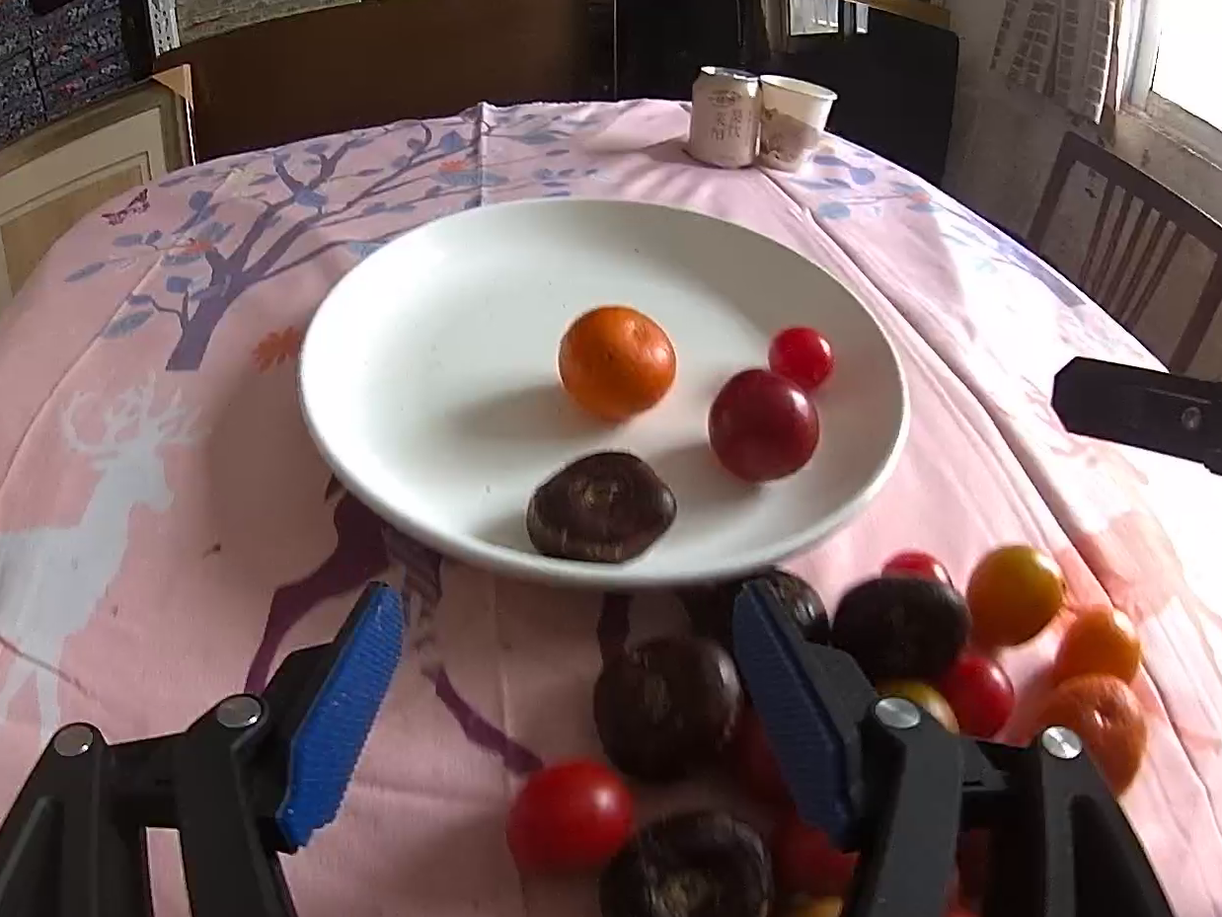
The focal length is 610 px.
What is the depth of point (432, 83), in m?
1.049
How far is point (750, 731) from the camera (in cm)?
13.9
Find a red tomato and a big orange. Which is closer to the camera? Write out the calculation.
Red tomato: at (572, 812), depth ~ 12.4 cm
Big orange: at (616, 354), depth ~ 22.1 cm
Comparison: 12.4 < 22.1
Closer to the camera: red tomato
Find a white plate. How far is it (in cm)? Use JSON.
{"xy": [435, 403], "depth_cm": 25.6}
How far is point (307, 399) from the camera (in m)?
0.209
